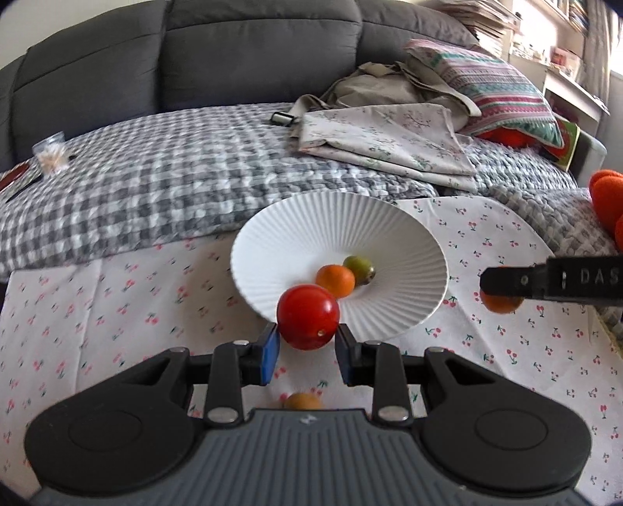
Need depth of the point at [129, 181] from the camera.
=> 339 mm
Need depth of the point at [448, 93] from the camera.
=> 495 mm
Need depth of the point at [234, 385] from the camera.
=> 73 mm
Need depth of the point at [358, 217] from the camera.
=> 349 mm
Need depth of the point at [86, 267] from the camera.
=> 301 mm
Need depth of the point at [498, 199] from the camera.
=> 408 mm
